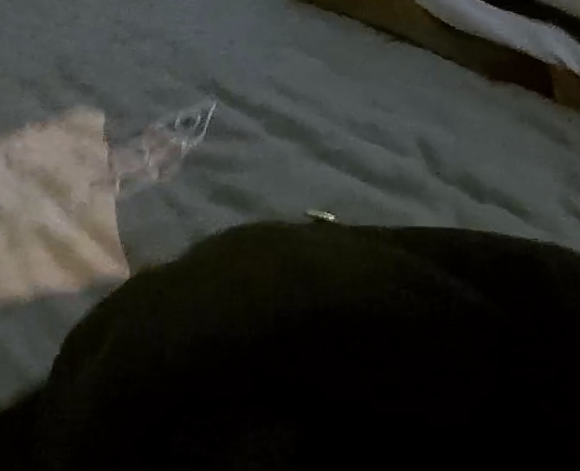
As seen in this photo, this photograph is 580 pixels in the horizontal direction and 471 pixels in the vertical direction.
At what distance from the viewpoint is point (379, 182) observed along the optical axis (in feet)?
1.129

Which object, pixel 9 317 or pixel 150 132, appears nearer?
pixel 9 317

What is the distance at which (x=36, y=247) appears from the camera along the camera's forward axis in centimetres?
35.3

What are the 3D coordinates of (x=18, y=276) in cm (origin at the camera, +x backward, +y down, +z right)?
(-33.9, 2.0, -15.1)

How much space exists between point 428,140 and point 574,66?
0.112m

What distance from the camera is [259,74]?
44.7cm

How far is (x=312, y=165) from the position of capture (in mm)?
361

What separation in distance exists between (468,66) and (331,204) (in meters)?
0.167

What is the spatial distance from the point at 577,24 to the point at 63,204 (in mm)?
338

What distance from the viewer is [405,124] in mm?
379

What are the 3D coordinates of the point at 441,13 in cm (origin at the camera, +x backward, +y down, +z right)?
(-43.5, -16.1, 10.7)

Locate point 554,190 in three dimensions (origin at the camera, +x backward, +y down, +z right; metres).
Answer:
(-0.323, -0.027, 0.140)

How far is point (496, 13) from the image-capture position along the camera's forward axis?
0.404m

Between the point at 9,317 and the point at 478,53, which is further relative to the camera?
the point at 478,53

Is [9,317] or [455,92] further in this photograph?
[455,92]

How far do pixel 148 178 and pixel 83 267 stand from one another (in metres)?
0.074

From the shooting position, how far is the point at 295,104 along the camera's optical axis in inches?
16.15

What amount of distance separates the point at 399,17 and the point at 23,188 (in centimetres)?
29.4

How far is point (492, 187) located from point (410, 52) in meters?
0.156

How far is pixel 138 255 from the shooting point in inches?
13.06

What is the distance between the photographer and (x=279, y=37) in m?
0.485
